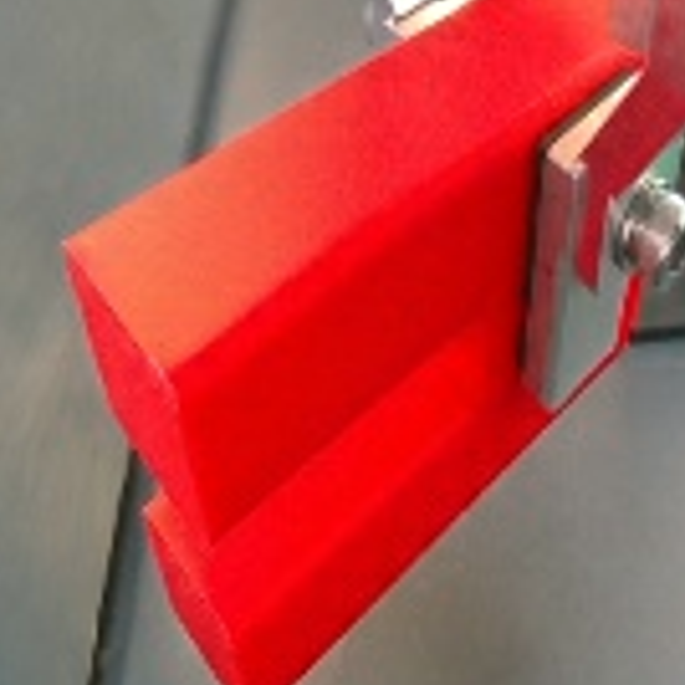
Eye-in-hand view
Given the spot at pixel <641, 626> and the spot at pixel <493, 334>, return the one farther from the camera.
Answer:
the spot at pixel <641, 626>
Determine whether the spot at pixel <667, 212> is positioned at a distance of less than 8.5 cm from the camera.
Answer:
no
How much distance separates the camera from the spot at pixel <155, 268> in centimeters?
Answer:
10.5 cm
